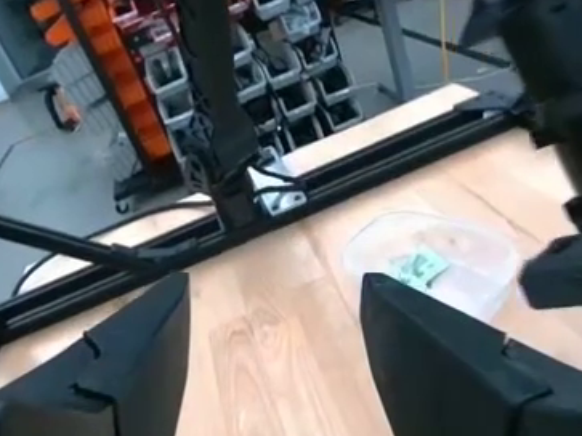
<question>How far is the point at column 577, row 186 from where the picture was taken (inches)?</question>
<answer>10.9 inches</answer>
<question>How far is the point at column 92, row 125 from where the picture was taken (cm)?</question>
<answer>267.6 centimetres</answer>
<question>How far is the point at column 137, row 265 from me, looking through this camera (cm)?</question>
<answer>63.3 centimetres</answer>
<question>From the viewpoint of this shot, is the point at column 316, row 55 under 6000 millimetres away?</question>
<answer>yes</answer>
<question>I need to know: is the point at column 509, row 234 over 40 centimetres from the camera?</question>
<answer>yes</answer>
